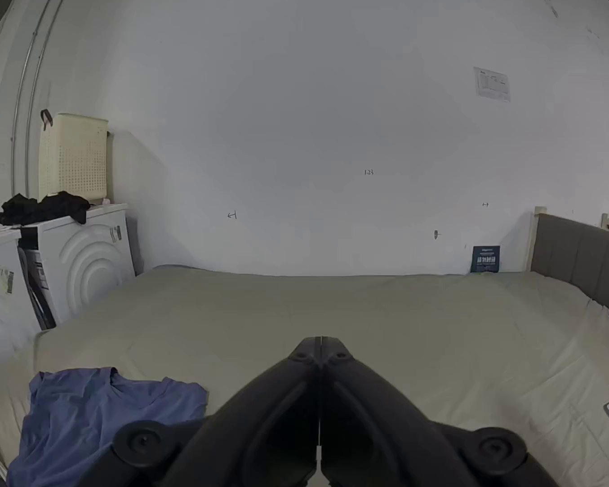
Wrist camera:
**Question:** Can you tell how far the spot at (x=277, y=90) is from the camera? [inches] Leave out the unit.
**Answer:** 40

**Question:** Locate the bed and estimate the distance from the camera (inches).
**Answer:** (x=406, y=322), 28 inches

**Question:** What's the depth of the spot at (x=191, y=224) in this frame? [inches] Leave out the unit.
**Answer:** 49

